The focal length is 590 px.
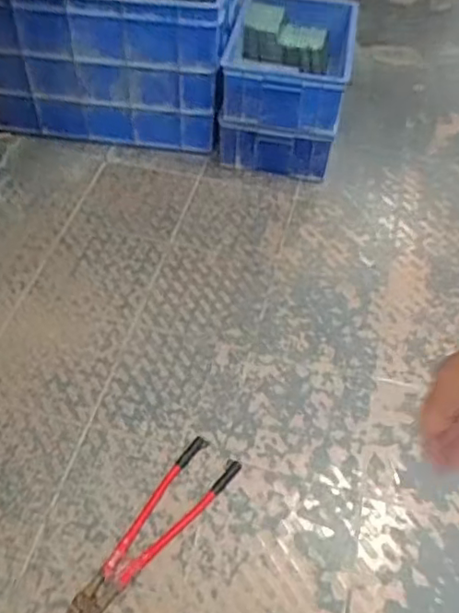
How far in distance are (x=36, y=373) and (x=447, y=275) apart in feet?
3.703

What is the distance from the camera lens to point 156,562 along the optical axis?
3.546 feet

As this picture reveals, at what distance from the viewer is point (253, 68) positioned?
1619 millimetres

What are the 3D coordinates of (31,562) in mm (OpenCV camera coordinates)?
(-377, 489, 1075)

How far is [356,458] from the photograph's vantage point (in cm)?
126.3

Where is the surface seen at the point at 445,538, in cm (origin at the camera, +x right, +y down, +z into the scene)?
(43.8, 47.0, 115.9)

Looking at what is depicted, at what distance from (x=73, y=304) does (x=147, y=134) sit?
0.627 metres

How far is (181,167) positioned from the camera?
5.929 ft

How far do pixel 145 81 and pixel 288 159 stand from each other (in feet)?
1.488

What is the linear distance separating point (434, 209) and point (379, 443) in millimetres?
851

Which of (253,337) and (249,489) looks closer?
(249,489)

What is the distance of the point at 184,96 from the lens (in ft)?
5.567

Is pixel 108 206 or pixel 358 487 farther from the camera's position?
pixel 108 206

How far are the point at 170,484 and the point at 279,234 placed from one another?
31.51 inches

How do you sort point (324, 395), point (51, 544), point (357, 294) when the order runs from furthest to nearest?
point (357, 294)
point (324, 395)
point (51, 544)

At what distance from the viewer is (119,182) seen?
175.9 centimetres

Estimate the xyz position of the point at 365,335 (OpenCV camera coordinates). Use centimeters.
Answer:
(34.2, 7.4, 148.7)

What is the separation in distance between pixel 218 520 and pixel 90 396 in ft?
1.331

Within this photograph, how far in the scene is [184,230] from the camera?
1.667 metres

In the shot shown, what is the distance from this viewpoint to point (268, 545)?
1127mm

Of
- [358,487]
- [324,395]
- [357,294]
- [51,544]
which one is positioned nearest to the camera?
[51,544]

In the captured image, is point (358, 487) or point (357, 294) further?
point (357, 294)

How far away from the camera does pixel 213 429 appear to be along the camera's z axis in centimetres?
128.5
